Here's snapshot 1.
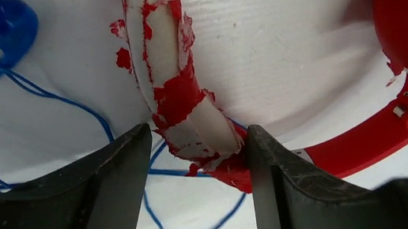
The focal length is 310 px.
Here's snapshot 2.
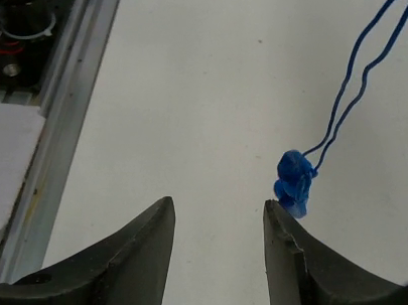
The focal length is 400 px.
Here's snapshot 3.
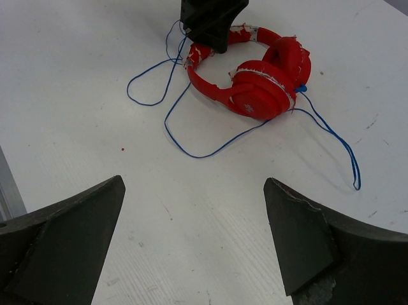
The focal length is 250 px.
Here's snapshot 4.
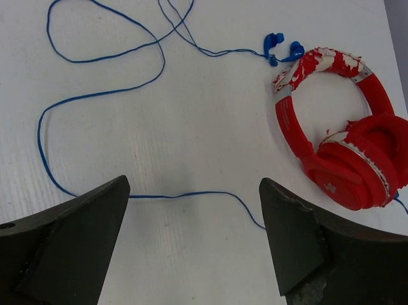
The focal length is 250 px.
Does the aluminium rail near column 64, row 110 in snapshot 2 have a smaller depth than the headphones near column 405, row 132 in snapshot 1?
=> no
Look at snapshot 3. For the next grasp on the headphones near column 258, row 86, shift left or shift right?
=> right
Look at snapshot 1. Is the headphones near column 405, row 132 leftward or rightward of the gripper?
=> right
